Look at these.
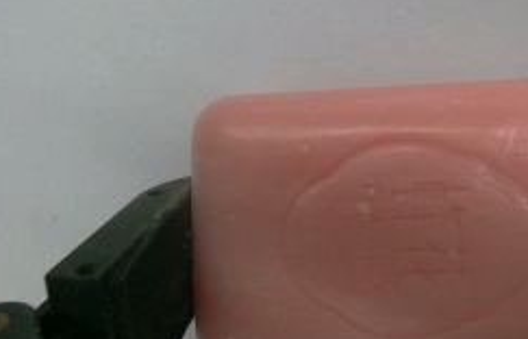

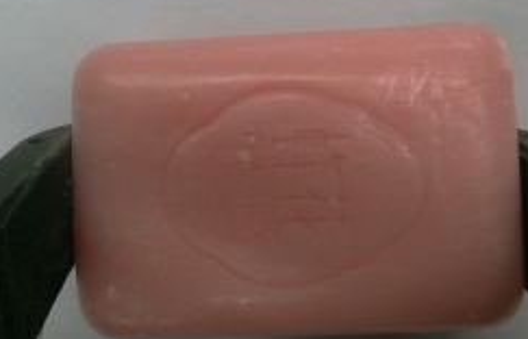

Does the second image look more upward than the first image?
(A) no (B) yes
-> A
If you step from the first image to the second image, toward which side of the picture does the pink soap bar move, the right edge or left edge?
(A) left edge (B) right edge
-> A
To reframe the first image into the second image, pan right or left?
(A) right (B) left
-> A
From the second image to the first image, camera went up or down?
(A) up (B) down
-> A
